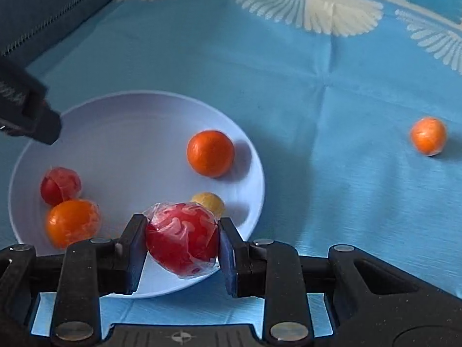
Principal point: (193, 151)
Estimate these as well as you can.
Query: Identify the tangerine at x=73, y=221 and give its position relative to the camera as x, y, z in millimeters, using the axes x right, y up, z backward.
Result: -75, -55, -237
